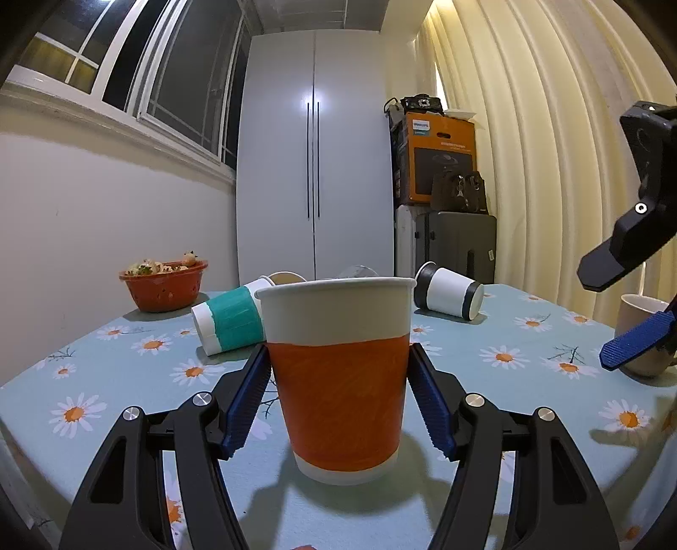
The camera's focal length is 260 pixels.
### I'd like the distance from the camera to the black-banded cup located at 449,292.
Its depth is about 0.337 m.

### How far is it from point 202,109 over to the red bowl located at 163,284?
Roughly 1.268 m.

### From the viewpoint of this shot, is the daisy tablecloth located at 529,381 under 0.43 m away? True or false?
True.

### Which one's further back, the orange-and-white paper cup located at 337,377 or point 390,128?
The more distant is point 390,128.

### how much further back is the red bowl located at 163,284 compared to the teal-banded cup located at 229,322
It's 0.116 m deeper.

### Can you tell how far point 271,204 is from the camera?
Close to 1.546 m.

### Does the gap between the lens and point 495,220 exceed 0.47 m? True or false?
True.

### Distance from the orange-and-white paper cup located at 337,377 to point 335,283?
It comes to 0.034 m.

